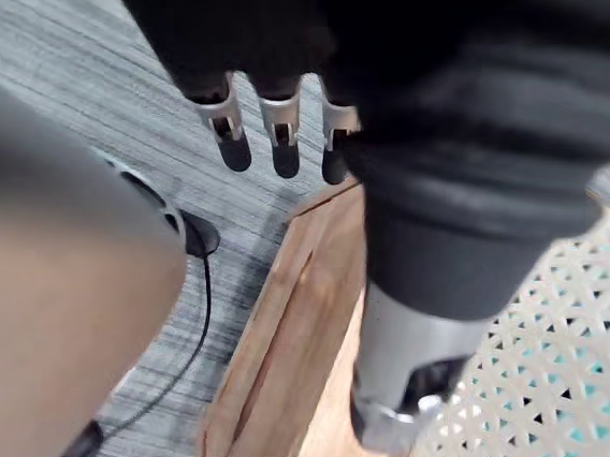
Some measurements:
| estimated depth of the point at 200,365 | 56.5 centimeters |
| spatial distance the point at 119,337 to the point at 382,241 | 11.0 centimeters |
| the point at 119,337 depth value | 12.3 centimeters |
